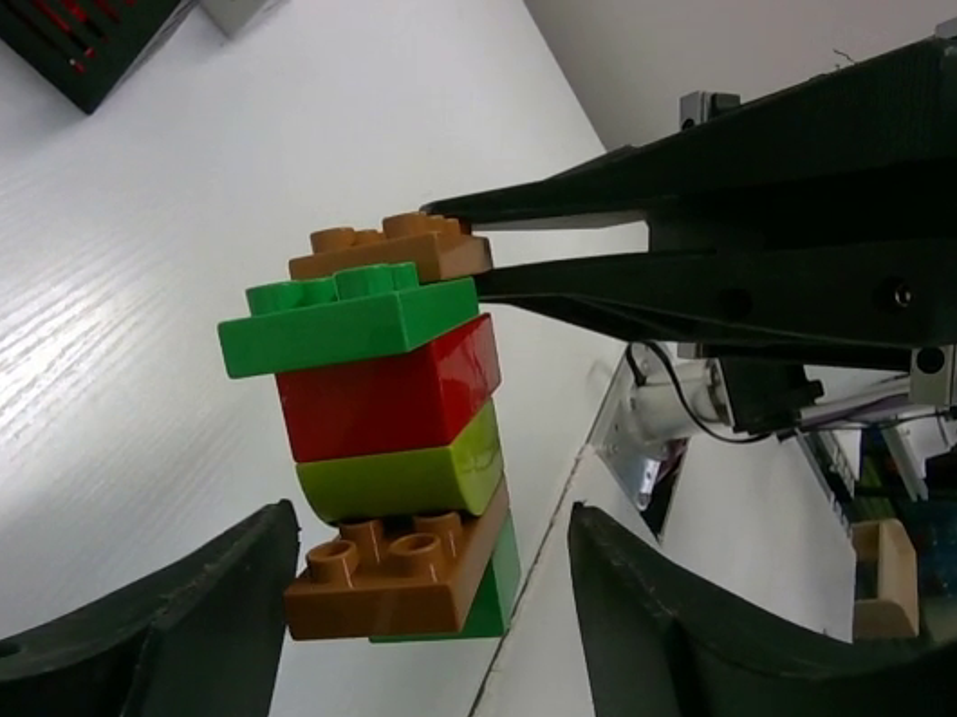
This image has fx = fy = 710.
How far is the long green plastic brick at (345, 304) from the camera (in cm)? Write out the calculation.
Physical size ≈ 1.5 cm
Edge pixels: (340, 271), (355, 360)
Size in the image = √((355 - 340)² + (360 - 271)²) = 90 px
Distance from the camera = focal length × physical size / size in the image = 710 × 1.5 / 90 = 11.8 cm
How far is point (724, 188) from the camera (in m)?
0.16
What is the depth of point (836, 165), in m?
0.15
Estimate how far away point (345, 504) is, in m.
0.14
